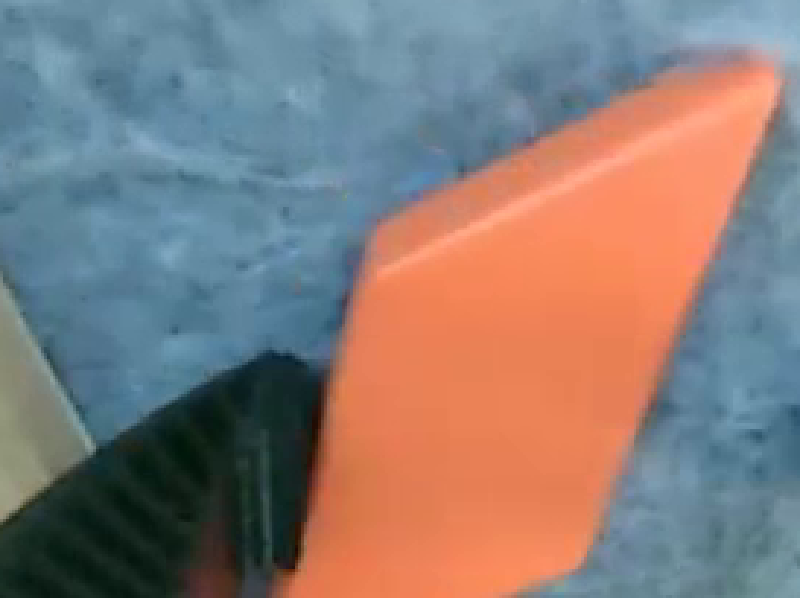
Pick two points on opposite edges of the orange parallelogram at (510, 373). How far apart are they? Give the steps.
Physical size ≈ 2.5 cm
Edges: (351, 306), (634, 425)
Size in pixels = √((634 − 351)² + (425 − 306)²) = 307 px
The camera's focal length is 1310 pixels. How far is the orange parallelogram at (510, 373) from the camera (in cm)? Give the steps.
Depth = focal length × physical size / size in pixels = 1310 × 2.5 / 307 = 10.7 cm
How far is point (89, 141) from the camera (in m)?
0.107
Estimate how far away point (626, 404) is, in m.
0.106
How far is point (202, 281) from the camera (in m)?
0.112
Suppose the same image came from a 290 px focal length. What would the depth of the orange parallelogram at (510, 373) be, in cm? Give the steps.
Depth = focal length × physical size / size in pixels = 290 × 2.5 / 307 = 2.4 cm
